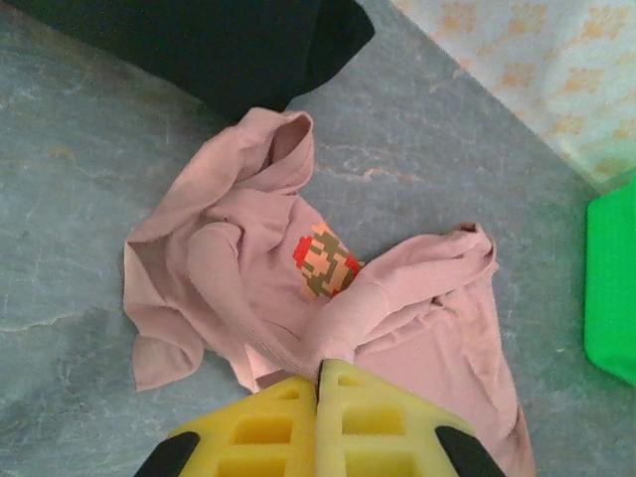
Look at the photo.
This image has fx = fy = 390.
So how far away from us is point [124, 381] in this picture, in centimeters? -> 30.7 centimeters
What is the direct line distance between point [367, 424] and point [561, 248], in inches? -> 28.2 inches
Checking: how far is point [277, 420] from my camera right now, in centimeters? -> 7.2 centimeters
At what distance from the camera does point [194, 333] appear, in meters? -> 0.315 meters
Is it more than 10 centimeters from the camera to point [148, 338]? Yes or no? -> yes
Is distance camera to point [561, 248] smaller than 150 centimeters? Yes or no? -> yes
